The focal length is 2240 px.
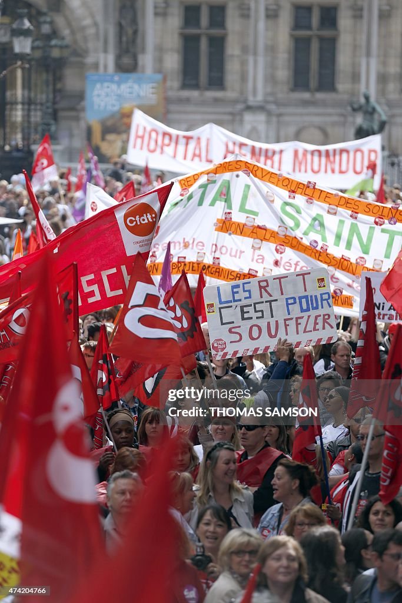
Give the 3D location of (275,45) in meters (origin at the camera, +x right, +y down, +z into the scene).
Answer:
(1.77, -6.09, 53.33)

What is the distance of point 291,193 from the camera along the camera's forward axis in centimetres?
1857

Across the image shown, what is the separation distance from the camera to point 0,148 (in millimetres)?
49081

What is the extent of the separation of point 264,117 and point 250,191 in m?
34.0

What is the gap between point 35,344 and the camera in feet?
23.8

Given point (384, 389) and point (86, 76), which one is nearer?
point (384, 389)

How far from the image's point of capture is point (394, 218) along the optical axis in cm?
1781

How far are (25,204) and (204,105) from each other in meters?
21.3

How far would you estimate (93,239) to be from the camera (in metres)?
14.6

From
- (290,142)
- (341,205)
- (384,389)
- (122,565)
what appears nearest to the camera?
(122,565)

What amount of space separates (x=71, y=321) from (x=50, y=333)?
6121mm

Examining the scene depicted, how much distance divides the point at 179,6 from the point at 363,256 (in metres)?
36.1

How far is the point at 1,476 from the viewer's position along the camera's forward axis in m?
7.85

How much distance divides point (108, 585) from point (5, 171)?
1576 inches

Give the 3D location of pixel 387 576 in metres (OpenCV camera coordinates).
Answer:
(0.73, 1.07, 8.70)

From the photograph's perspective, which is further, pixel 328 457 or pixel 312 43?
pixel 312 43

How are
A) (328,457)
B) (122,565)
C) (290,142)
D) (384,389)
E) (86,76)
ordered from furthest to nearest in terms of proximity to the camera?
(86,76)
(290,142)
(328,457)
(384,389)
(122,565)

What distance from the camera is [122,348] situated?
13.1m

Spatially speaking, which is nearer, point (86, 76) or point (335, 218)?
point (335, 218)

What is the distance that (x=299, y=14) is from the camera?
176 feet

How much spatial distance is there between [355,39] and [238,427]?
42.1 meters

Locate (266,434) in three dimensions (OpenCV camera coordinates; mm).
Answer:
(360, 728, 12221)

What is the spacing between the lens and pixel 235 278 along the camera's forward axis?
18.4 m
